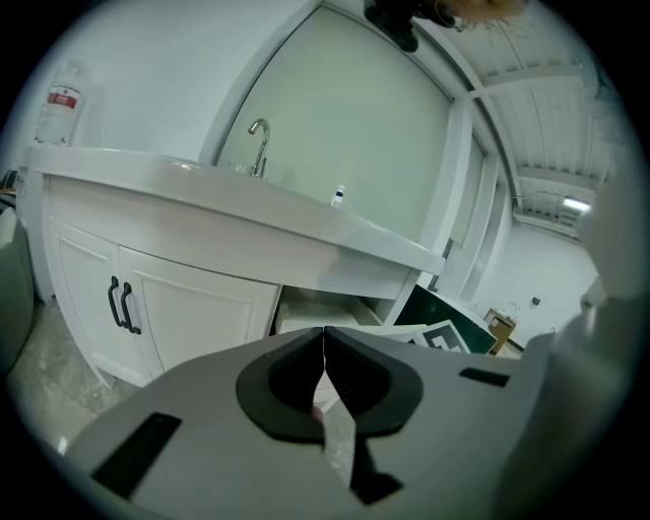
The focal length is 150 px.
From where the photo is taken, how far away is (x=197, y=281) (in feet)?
0.660

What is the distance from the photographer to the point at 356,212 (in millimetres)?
918

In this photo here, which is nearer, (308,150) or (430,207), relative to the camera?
(308,150)

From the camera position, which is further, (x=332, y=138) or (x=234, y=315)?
(x=332, y=138)

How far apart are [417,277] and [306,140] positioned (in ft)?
2.692

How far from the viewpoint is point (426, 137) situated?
0.905 metres

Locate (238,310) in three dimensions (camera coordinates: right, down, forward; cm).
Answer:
(-14.8, 8.9, 23.8)

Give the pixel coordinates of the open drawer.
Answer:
(325, 310)

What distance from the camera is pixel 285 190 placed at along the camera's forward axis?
0.173m

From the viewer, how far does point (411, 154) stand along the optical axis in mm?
914

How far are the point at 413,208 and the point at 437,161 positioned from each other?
0.532m

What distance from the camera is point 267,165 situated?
0.671 m

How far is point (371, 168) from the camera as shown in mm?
851

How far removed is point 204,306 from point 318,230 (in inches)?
9.03

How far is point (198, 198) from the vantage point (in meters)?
0.144

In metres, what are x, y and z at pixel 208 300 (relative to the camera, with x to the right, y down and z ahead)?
(-0.191, 0.069, 0.216)

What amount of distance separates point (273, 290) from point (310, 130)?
853 mm

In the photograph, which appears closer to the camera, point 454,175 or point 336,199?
point 336,199
